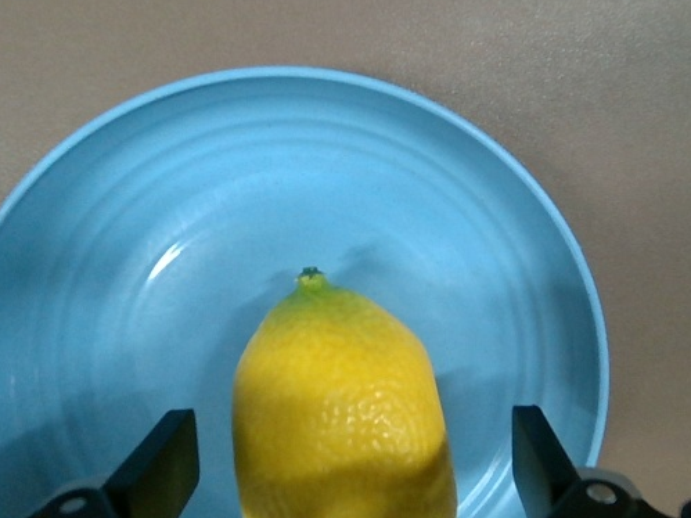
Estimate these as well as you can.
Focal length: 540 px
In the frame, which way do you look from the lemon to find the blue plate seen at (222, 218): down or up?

Up.

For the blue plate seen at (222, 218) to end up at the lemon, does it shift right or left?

Right.

